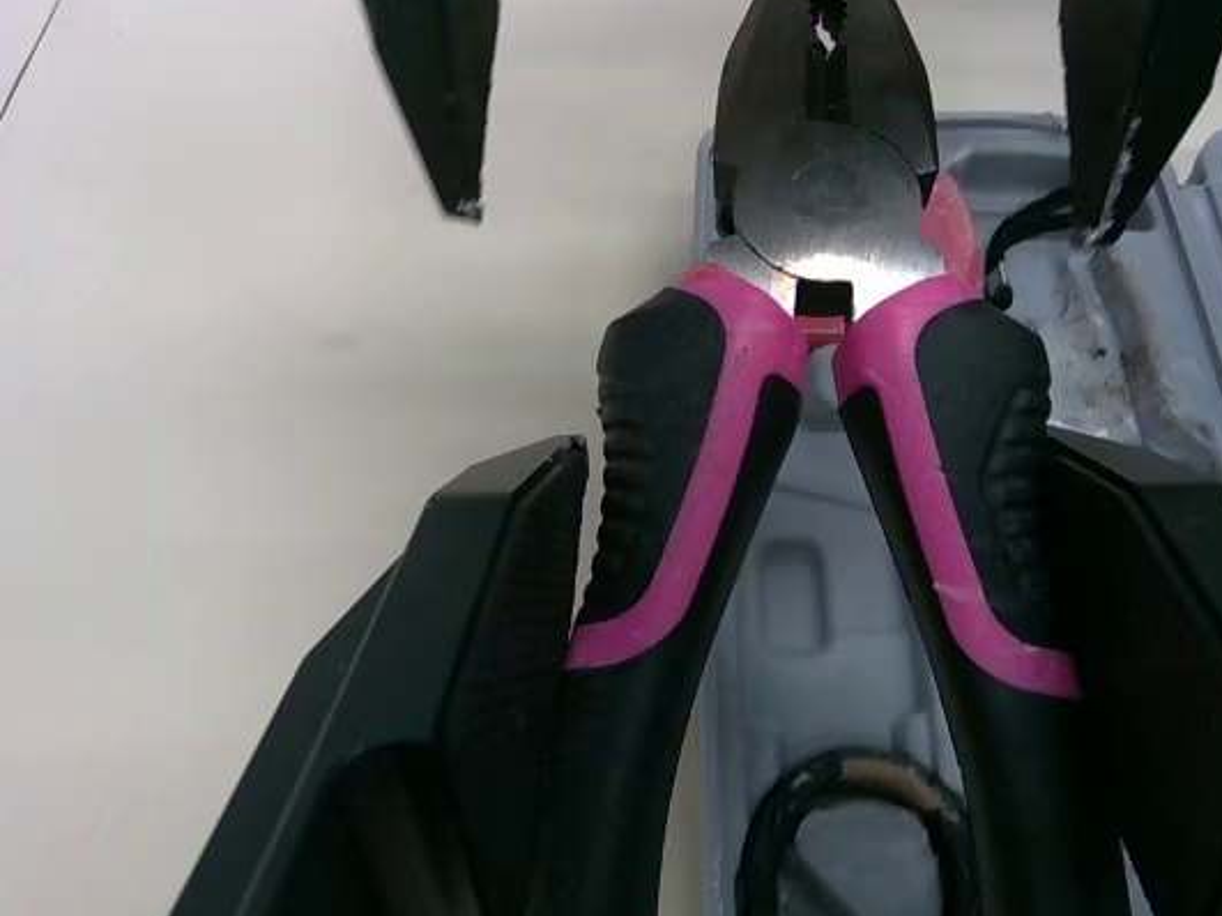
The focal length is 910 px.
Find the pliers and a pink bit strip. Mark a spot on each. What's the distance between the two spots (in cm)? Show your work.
Pliers: pixel (820, 256), depth ≈ 9.3 cm
Pink bit strip: pixel (765, 341), depth ≈ 8.7 cm
Gap across the image ≈ 1.1 cm
Depth gap = 9.3 − 8.7 = 0.6 cm
Straight-line distance = √(gap across the image² + depth gap²) = √(1.1² + 0.6²) = 1.3 cm
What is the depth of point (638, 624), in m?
0.076
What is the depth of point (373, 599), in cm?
6.6
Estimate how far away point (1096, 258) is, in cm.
22.5
